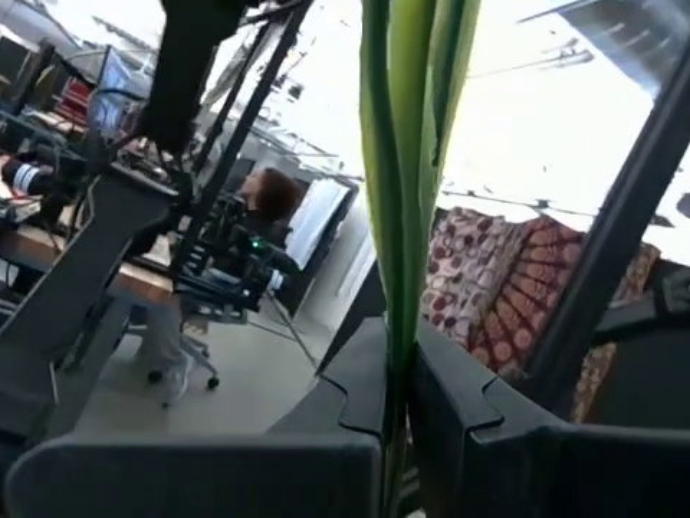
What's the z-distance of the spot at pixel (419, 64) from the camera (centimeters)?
about 8.0 cm

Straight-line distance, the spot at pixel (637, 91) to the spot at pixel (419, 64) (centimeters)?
about 330.9 cm

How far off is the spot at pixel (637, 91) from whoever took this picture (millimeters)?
about 2727 mm

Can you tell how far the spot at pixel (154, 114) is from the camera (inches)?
about 16.6 in

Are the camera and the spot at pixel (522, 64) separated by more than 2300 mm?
yep

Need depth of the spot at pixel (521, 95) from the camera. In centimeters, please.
about 337.5 cm

